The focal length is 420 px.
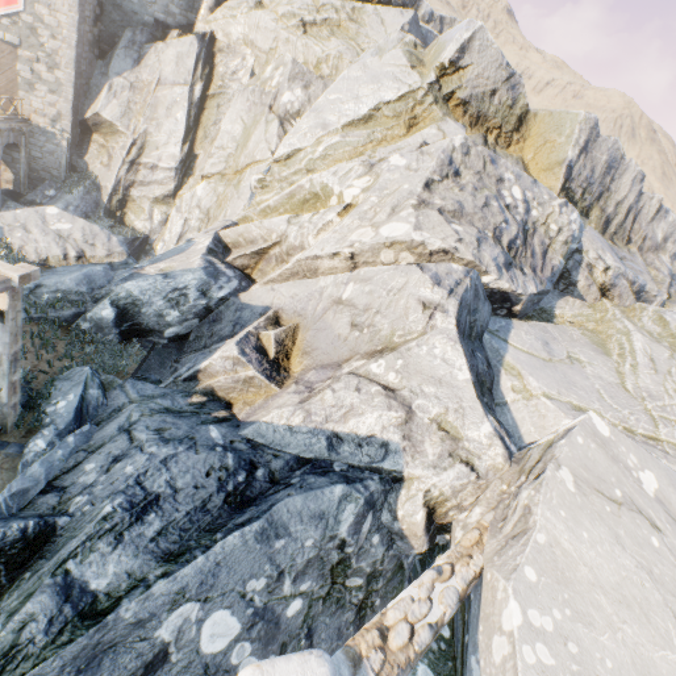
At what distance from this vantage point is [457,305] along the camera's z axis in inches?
308

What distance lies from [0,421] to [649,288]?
2205 cm

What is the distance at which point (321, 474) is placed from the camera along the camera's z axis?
608cm

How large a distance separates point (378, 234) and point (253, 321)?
3.76 meters

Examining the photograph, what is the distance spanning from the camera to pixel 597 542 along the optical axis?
4.33m

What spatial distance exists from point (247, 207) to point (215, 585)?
1759cm

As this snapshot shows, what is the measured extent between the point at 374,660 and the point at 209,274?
9605 mm

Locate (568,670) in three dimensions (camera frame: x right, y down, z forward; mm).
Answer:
(2069, 2969, 3614)

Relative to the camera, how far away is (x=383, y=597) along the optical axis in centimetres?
634

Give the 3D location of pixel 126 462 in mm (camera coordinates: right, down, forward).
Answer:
(-2930, 1740, 6141)

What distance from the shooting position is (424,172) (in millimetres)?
11464

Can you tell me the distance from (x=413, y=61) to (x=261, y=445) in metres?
19.7

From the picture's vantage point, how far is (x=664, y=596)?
159 inches

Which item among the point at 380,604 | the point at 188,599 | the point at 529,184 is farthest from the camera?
the point at 529,184

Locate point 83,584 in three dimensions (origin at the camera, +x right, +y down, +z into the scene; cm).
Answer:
(-261, 255, 457)

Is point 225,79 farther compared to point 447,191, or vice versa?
point 225,79

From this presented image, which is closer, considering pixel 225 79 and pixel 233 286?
pixel 233 286

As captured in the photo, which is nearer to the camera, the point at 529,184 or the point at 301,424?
the point at 301,424

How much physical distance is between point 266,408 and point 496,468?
3968 millimetres

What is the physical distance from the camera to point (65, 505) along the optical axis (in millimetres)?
5892

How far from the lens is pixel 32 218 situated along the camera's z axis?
565 inches

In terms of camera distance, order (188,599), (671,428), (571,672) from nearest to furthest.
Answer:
(571,672), (188,599), (671,428)

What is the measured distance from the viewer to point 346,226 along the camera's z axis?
10942mm
